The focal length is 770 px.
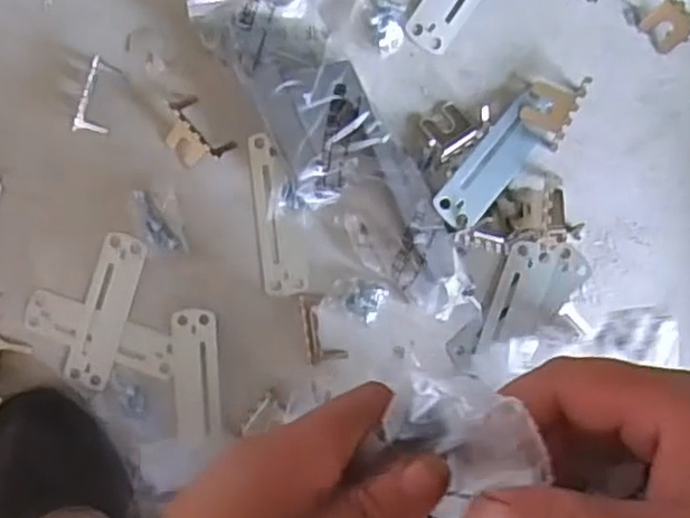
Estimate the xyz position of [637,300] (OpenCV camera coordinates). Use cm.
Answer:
(17.4, 2.5, 45.0)

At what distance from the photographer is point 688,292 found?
1.472 ft

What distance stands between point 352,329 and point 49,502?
0.194 meters

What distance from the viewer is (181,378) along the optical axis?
46.7cm

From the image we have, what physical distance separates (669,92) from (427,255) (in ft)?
0.557

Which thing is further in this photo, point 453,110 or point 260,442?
point 453,110

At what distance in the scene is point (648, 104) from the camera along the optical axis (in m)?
0.439

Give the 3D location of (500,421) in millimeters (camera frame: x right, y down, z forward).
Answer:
(47, 49, 228)

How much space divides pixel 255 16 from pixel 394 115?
0.312 feet

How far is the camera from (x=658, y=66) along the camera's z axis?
1.436 feet

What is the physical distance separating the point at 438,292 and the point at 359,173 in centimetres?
8.1

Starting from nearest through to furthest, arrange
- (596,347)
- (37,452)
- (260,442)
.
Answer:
1. (260,442)
2. (596,347)
3. (37,452)

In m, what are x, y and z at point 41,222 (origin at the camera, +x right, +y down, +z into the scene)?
(-0.180, -0.022, 0.470)

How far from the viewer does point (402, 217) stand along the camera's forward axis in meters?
0.431

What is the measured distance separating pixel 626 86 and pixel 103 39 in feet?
1.003

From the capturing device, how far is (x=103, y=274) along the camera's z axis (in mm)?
470

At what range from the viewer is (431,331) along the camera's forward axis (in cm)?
46.1

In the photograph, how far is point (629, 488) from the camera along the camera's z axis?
22.3 cm

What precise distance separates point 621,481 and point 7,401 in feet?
1.201

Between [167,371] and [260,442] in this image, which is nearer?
[260,442]

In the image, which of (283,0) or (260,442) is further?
(283,0)

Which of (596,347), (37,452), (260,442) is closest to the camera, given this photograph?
(260,442)

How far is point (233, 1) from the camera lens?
417mm
